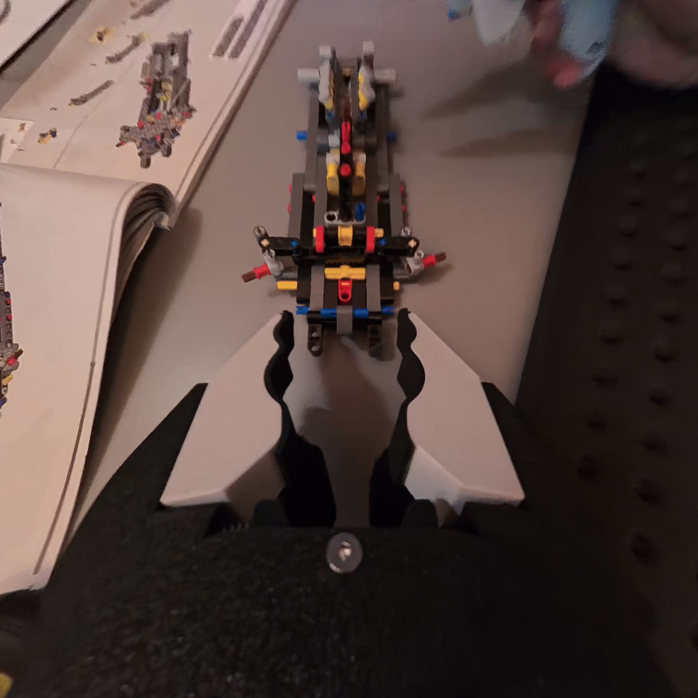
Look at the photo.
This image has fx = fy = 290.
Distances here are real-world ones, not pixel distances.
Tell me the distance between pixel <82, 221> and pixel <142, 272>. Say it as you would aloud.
four centimetres
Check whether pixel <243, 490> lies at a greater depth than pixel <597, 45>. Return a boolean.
false
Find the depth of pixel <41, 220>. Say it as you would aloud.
eighteen centimetres
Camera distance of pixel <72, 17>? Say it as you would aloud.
twenty-eight centimetres
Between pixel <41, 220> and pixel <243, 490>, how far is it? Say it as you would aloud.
twenty-three centimetres
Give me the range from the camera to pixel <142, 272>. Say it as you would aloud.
nineteen centimetres
